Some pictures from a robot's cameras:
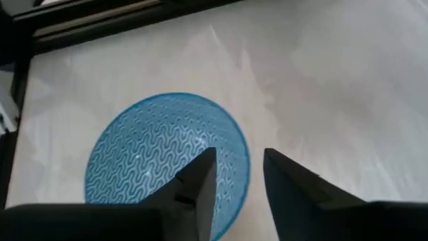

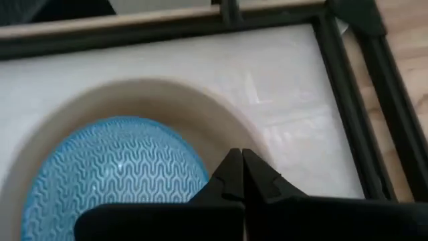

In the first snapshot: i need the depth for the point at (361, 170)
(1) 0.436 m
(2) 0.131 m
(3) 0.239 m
3
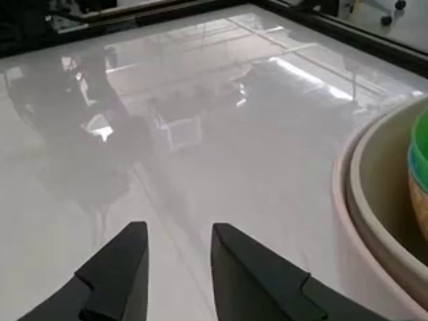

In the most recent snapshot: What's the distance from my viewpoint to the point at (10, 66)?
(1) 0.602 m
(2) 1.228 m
1
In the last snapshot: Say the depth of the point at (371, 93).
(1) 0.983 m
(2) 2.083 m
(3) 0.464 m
3
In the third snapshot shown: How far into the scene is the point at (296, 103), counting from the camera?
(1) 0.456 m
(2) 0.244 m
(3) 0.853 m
1
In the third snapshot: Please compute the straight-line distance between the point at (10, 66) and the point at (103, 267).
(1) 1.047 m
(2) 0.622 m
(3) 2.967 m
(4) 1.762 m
2
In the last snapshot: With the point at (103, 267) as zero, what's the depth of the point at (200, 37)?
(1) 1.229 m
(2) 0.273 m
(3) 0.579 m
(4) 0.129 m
3
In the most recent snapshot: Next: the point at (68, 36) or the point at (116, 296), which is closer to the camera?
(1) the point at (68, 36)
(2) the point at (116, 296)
2
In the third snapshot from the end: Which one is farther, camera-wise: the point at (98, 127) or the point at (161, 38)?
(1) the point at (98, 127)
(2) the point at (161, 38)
2
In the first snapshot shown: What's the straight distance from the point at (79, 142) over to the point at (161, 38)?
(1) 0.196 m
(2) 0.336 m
1
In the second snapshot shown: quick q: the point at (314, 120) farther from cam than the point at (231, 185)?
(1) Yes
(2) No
1
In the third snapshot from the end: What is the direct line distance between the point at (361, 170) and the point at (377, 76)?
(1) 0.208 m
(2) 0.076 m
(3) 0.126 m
3
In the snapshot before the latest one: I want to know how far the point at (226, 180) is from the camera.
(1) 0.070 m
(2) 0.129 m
1
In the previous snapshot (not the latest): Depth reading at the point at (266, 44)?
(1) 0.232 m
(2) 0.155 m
1
